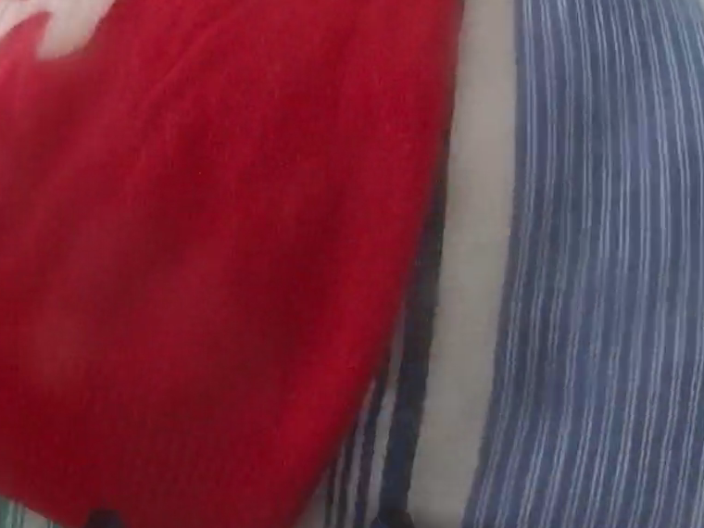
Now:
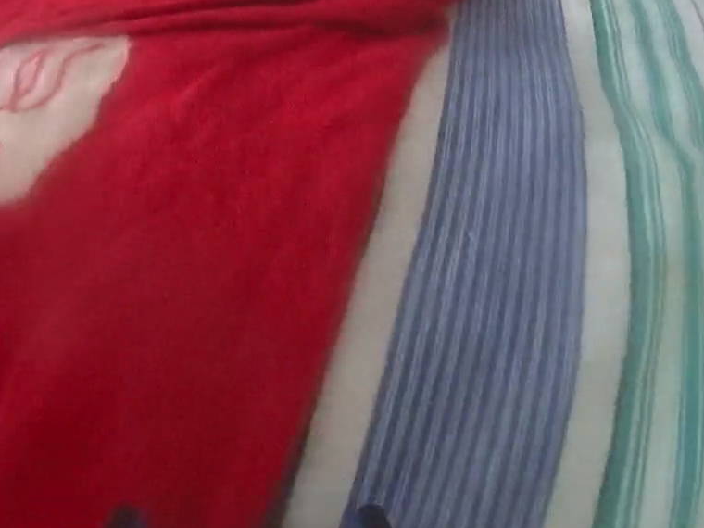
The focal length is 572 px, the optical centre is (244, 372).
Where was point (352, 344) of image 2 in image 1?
[476, 82]
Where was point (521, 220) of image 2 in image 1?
out of view
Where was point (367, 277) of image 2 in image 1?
[474, 19]
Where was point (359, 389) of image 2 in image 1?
[496, 125]
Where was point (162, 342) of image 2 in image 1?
[262, 120]
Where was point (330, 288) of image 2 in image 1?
[437, 33]
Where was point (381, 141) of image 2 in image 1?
out of view
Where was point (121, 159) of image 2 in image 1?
out of view
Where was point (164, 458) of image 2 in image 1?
[286, 236]
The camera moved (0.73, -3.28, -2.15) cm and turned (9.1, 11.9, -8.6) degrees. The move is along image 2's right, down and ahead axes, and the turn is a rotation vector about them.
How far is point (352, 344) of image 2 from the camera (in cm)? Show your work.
In image 1: (476, 82)
Lens distortion: too large to triangulate
Depth ≈ 14.9 cm
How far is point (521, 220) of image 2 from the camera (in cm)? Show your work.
In image 1: out of view, so can't triangulate
Depth ≈ 15.1 cm
